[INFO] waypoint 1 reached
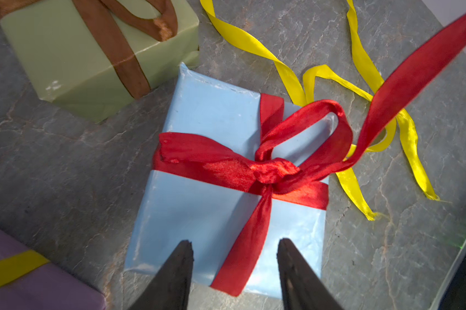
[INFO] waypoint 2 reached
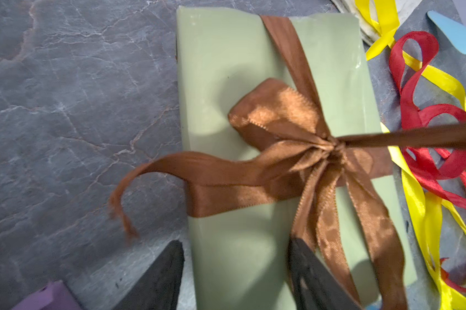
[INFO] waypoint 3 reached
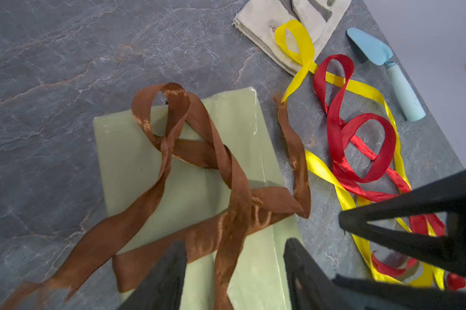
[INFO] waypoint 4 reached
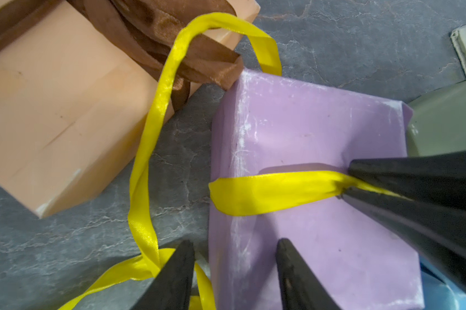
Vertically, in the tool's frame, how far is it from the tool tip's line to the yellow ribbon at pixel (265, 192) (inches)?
Up by 1.1 inches
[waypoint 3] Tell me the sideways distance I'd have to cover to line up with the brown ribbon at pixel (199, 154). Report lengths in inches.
Left by 0.9 inches
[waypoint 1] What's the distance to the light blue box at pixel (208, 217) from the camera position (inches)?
About 4.6 inches
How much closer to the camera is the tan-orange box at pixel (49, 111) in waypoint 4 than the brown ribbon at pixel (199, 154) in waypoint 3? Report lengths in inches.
2.0 inches
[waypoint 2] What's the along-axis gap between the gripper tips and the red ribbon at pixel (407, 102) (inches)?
About 6.6 inches
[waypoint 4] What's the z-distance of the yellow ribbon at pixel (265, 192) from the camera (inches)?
About 3.6 inches
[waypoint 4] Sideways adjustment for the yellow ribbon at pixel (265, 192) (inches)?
Right by 0.7 inches
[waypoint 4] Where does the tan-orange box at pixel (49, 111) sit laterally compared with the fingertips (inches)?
Left by 3.3 inches
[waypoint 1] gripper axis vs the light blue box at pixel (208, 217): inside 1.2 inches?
Yes
